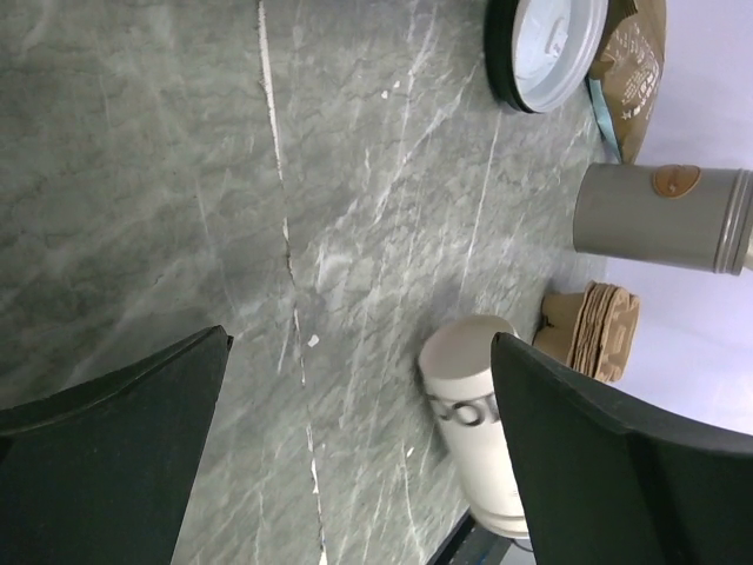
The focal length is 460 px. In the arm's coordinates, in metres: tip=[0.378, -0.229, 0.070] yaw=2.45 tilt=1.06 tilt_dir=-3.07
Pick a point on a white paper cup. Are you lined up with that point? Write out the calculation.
White paper cup: at (455, 356)
Going straight down, the gripper lands at: (250, 308)
Gap right in the picture ≈ 0.123 m
Gap up in the picture ≈ -0.051 m
Picture right, in the arm's axes = (cos(yaw), sin(yaw)) = (cos(2.45), sin(2.45)) = (-0.770, 0.638)
Picture up, in the arm's axes = (-sin(yaw), cos(yaw)) = (-0.638, -0.770)
Move = gap right × picture right + gap up × picture up = 0.123 × (-0.770, 0.638) + (-0.051) × (-0.638, -0.770) = (-0.062, 0.118) m
Goal = tip + move = (0.378, -0.229) + (-0.062, 0.118) = (0.316, -0.111) m
Distance to move = √((-0.062)² + 0.118²) = 0.133 m
Lined up (within 0.02 m)? 0.133 ≥ 0.02, so no
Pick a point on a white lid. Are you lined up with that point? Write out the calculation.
White lid: at (555, 32)
Going straight down, the gripper lands at: (250, 308)
Gap right in the picture ≈ 0.224 m
Gap up in the picture ≈ 0.145 m
Picture right, in the arm's axes = (cos(yaw), sin(yaw)) = (cos(2.45), sin(2.45)) = (-0.770, 0.638)
Picture up, in the arm's axes = (-sin(yaw), cos(yaw)) = (-0.638, -0.770)
Move = gap right × picture right + gap up × picture up = 0.224 × (-0.770, 0.638) + 0.145 × (-0.638, -0.770) = (-0.265, 0.031) m
Goal = tip + move = (0.378, -0.229) + (-0.265, 0.031) = (0.113, -0.198) m
Distance to move = √((-0.265)² + 0.031²) = 0.267 m
Lined up (within 0.02 m)? 0.267 ≥ 0.02, so no
